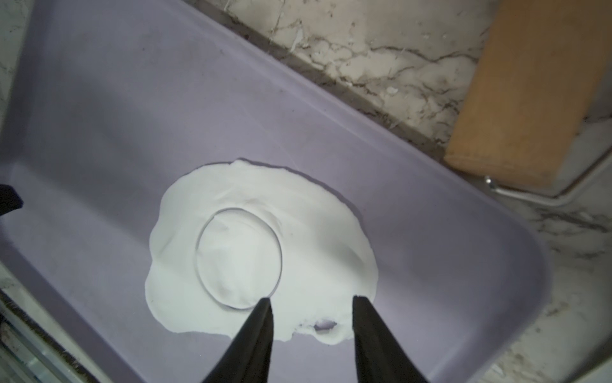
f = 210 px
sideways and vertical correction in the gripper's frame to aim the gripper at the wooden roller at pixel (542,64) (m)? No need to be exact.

Move the gripper 0.09 meters to the right and 0.09 meters up.

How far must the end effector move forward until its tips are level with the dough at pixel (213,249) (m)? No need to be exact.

0.06 meters along the approach axis.

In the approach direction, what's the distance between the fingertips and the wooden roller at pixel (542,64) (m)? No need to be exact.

Roughly 0.03 meters ahead of the tips.

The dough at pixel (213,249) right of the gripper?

no

